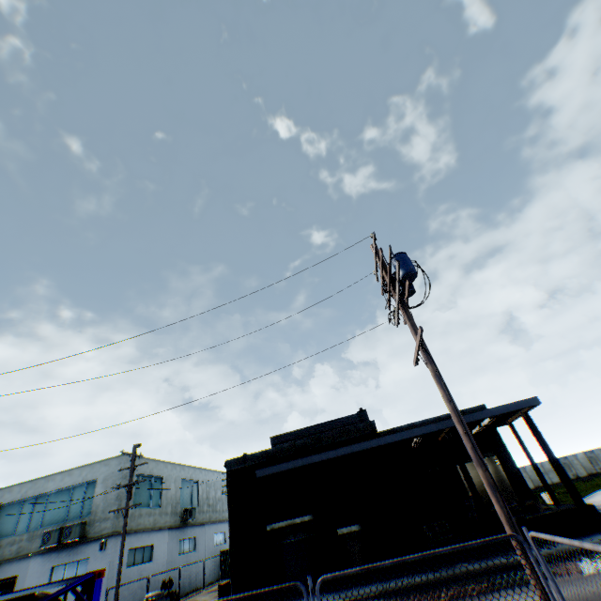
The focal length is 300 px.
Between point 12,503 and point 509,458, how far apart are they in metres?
37.2

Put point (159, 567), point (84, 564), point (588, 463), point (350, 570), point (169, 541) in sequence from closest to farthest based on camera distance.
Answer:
1. point (350, 570)
2. point (84, 564)
3. point (159, 567)
4. point (169, 541)
5. point (588, 463)

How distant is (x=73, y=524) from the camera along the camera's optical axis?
831 inches

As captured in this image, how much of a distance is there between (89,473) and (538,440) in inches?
1224

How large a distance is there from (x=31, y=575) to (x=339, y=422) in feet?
78.0

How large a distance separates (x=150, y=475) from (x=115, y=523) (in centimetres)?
480

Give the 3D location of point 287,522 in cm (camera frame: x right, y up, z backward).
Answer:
(-71, -1251, -1692)

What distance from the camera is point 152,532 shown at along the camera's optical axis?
24297 mm

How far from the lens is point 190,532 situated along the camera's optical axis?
2866cm

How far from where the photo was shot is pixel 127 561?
21.5 meters

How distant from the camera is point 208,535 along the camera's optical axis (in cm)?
3117

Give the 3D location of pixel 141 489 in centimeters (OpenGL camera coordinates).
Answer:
(-1302, -1548, -2458)

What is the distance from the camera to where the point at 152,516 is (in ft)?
80.6

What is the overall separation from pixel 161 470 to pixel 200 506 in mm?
7420

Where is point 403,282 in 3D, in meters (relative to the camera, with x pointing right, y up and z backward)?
(3.00, 0.53, -8.77)

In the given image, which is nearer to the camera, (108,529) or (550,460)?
(550,460)

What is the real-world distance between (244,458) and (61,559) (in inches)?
602

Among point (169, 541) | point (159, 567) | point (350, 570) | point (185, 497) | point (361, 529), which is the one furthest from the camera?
point (185, 497)

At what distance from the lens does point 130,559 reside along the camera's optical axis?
71.7 ft

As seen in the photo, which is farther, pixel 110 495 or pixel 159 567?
pixel 159 567

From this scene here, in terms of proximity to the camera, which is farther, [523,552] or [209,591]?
[209,591]

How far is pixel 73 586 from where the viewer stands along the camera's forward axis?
5352mm

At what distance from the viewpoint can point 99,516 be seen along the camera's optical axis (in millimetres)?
21672
